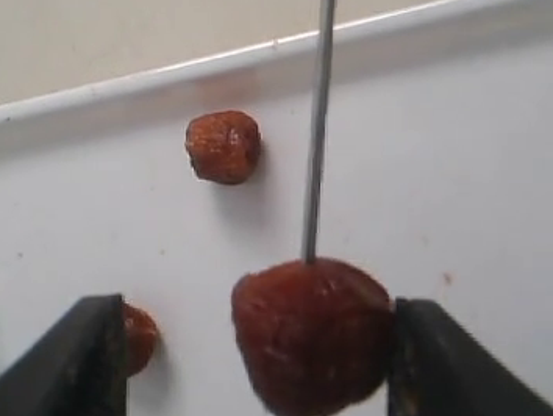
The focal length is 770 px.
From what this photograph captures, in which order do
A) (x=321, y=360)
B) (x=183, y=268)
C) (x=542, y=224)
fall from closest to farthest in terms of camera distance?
(x=321, y=360) → (x=542, y=224) → (x=183, y=268)

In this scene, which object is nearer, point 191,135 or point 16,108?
point 191,135

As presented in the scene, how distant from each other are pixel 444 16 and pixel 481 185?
5.8cm

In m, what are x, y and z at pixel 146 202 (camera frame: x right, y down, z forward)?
(-0.047, -0.002, 0.279)

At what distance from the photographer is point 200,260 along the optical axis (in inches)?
10.86

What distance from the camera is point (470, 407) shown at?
3.43 inches

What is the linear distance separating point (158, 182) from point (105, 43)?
5.5 centimetres

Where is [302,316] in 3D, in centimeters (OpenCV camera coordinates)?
(0.4, 1.6, 11.3)

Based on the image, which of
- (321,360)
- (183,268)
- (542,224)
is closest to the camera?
(321,360)

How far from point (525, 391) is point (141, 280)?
0.204m

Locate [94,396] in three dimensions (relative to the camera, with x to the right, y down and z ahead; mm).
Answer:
(-23, 24, 101)

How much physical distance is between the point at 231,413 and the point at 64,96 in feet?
0.426

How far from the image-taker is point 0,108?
0.287 m

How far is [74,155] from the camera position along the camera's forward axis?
28.3 cm

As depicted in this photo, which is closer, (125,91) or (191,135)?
(191,135)

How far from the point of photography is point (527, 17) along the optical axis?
0.251 m

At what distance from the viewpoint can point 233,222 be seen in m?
0.273

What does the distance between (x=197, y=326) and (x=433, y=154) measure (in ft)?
0.336

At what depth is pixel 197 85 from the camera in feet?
0.895

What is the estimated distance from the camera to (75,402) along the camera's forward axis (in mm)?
93

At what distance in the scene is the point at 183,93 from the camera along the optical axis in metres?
0.274

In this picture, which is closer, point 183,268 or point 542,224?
point 542,224

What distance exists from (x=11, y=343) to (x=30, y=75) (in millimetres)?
100
